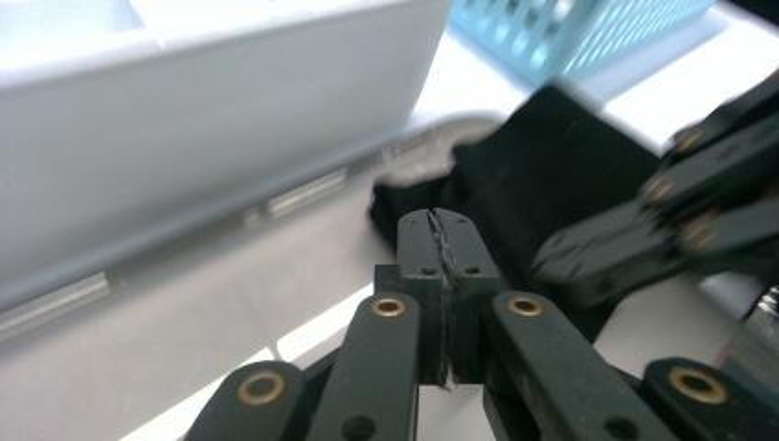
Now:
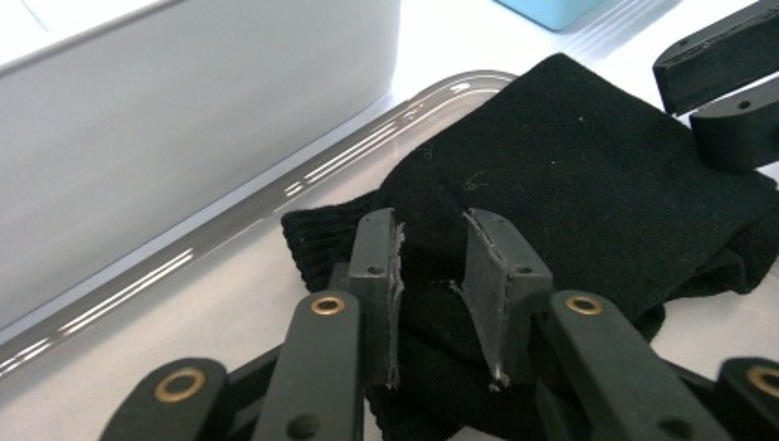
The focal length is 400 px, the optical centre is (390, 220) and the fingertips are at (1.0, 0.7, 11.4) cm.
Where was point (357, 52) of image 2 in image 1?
[401, 81]
